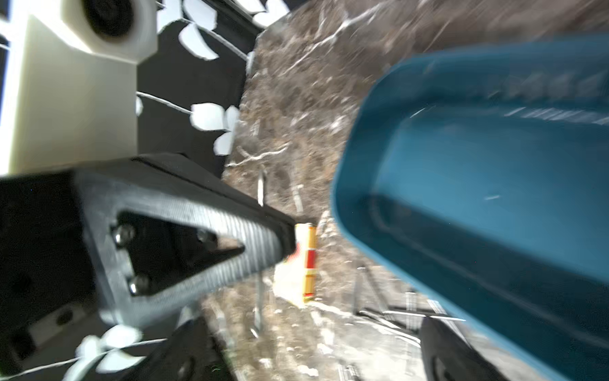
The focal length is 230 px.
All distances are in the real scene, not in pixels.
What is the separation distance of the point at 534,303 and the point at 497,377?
0.502ft

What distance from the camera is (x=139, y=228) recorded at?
0.097 m

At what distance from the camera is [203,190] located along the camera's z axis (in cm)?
9.6

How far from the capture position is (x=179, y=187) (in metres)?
0.093

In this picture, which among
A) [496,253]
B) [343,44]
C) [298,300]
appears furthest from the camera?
[343,44]

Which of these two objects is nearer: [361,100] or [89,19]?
[89,19]

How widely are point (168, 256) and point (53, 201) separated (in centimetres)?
4.4

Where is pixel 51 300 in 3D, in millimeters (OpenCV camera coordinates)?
(-95, 39, 87)

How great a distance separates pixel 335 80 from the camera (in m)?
0.372

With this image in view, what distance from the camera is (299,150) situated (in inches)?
16.12

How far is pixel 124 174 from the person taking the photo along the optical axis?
0.089 meters

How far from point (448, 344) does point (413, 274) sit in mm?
107

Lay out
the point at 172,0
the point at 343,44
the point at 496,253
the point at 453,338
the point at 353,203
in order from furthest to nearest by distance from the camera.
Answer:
the point at 172,0 > the point at 343,44 > the point at 353,203 > the point at 496,253 > the point at 453,338

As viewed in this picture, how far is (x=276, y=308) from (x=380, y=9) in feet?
1.484

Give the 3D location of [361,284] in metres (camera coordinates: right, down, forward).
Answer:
(0.068, 0.105, 0.270)

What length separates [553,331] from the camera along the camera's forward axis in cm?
14.7

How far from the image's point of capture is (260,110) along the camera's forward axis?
0.557 metres

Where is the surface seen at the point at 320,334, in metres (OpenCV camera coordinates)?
(0.022, 0.181, 0.301)

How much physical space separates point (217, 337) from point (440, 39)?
64.0cm

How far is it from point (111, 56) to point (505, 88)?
252 millimetres

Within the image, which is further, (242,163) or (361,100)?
(242,163)

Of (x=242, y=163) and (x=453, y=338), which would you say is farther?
(x=242, y=163)

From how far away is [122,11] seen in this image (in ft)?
0.312
